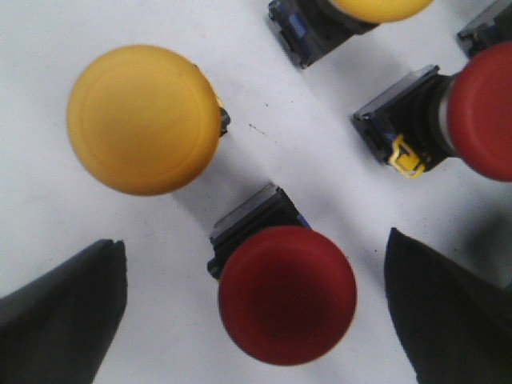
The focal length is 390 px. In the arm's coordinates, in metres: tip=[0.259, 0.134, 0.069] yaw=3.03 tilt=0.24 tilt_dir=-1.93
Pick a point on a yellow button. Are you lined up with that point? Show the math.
Yellow button: pixel (145, 110)
Going straight down, the gripper lands at: (255, 287)
Gap right in the image ~ -0.030 m
Gap up in the image ~ 0.050 m
Image right, in the arm's axes = (cos(yaw), sin(yaw)) = (cos(3.03), sin(3.03)) = (-0.994, 0.111)
Image up, in the arm's axes = (-sin(yaw), cos(yaw)) = (-0.111, -0.994)
Move = gap right * image right + gap up * image up = -0.030 * (-0.994, 0.111) + 0.050 * (-0.111, -0.994) = (0.024, -0.053) m
Target = tip + move = (0.259, 0.134) + (0.024, -0.053) = (0.283, 0.081) m
Length of the move = sqrt(0.024**2 + (-0.053)**2) = 0.058 m
Lined up (within 0.02 m)? 0.058 >= 0.02, so no
